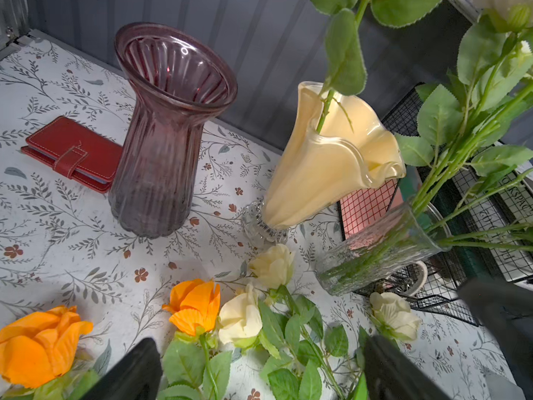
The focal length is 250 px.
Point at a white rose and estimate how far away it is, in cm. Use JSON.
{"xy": [271, 266], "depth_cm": 34.2}
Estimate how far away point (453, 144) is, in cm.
26.9
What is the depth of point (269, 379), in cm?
28.2
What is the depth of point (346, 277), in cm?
39.0
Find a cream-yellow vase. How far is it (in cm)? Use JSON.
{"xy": [346, 160], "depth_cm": 24.3}
